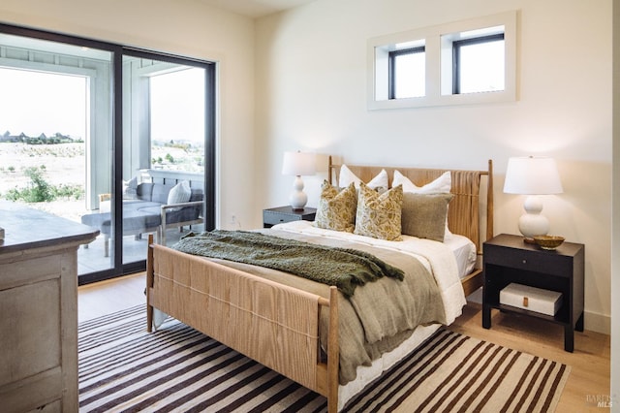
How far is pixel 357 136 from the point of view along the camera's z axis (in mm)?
4484

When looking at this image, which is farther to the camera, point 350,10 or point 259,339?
point 350,10

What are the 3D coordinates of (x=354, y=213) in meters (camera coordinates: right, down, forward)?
(0.37, 0.06, 3.62)

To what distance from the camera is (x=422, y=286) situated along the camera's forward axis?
8.86ft

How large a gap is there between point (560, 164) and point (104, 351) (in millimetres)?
3486

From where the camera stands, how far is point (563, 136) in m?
3.23

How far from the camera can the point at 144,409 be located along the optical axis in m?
2.15

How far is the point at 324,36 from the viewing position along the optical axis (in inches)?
185

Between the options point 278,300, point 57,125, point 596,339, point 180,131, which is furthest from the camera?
point 180,131

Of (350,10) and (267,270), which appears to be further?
(350,10)

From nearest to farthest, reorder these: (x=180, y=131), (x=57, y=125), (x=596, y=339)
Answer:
1. (x=596, y=339)
2. (x=57, y=125)
3. (x=180, y=131)

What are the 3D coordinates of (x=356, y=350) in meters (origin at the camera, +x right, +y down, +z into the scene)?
(0.22, 0.68, 2.03)

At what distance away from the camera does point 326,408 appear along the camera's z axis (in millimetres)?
2168

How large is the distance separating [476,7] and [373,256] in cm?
238

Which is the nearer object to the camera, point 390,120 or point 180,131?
point 390,120

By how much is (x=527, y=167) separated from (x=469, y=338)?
128cm

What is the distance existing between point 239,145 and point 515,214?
327 cm

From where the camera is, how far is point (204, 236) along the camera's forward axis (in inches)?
127

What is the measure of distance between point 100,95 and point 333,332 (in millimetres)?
3534

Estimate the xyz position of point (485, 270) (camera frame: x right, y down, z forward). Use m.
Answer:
(1.30, 0.48, 3.20)

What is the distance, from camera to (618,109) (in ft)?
4.74

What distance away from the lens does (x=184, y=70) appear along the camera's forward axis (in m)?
4.92

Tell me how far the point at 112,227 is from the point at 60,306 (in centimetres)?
295
